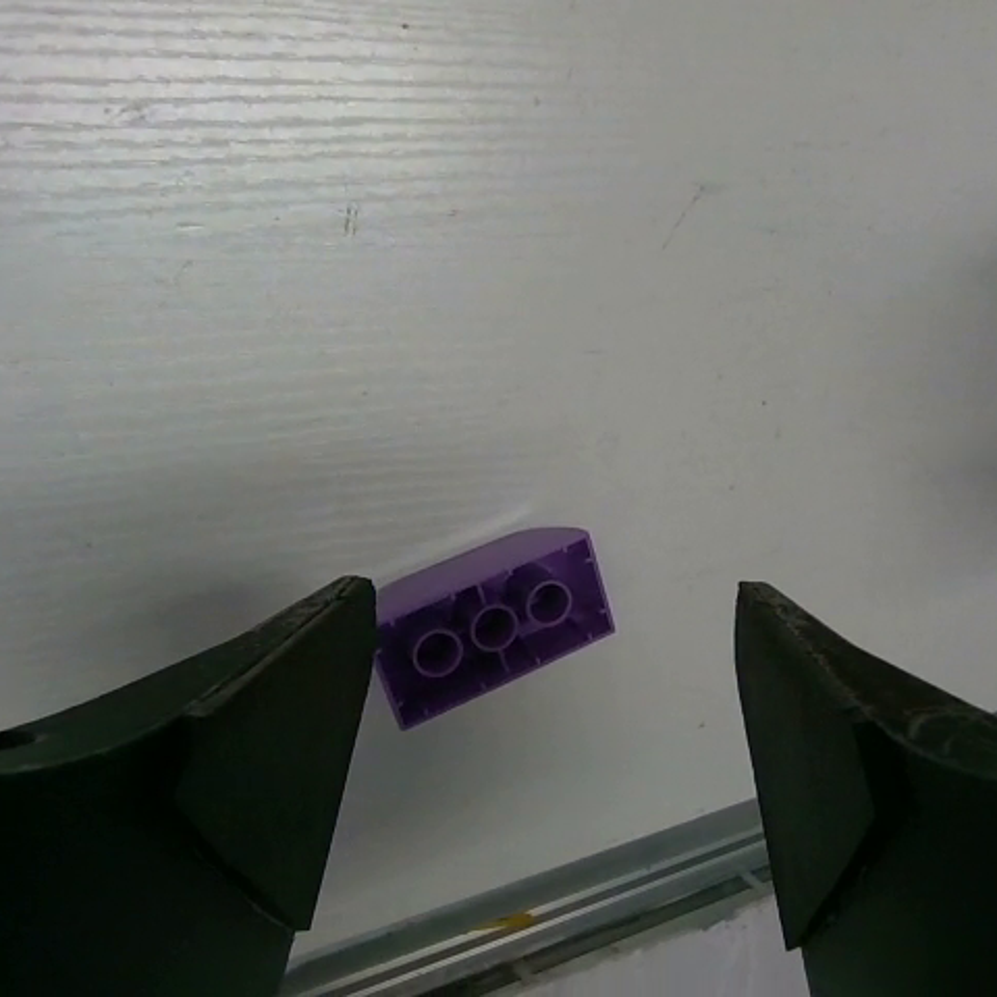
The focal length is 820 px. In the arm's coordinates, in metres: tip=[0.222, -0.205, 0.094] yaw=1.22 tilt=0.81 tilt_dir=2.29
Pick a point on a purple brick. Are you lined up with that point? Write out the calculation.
Purple brick: pixel (516, 603)
Where the gripper would land if lowered straight down: (427, 515)
Error right in the picture ≈ 0.019 m
Error up in the picture ≈ -0.022 m
Picture right, in the arm's axes = (cos(yaw), sin(yaw)) = (cos(1.22), sin(1.22)) = (0.344, 0.939)
Picture up, in the arm's axes = (-sin(yaw), cos(yaw)) = (-0.939, 0.344)
Move = error right × picture right + error up × picture up = 0.019 × (0.344, 0.939) + (-0.022) × (-0.939, 0.344) = (0.027, 0.010) m
Target = tip + move = (0.222, -0.205) + (0.027, 0.010) = (0.249, -0.195) m
Distance to move = √(0.027² + 0.010²) = 0.029 m
Lined up (within 0.02 m)? 0.029 ≥ 0.02, so no
